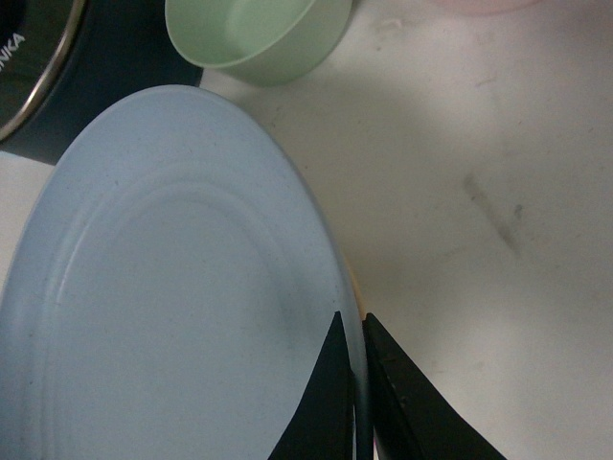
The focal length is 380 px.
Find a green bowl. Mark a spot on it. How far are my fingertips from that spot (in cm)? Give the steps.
Where the fingertips would meet: pixel (336, 320), depth: about 10.0 cm
Green bowl: pixel (254, 36), depth: about 24.6 cm
Forward = object depth - fingertip depth = 24.6 - 10.0 = 14.6 cm
Right of the fingertips: about -4.2 cm
Down from the fingertips: about -15.1 cm
Straight-line distance = sqrt(forward^2 + right^2 + down^2) = sqrt(14.6^2 + (-4.2)^2 + (-15.1)^2) = 21.4 cm
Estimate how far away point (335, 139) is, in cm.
21.7
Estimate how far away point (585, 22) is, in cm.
16.6
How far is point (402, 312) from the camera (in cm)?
18.4
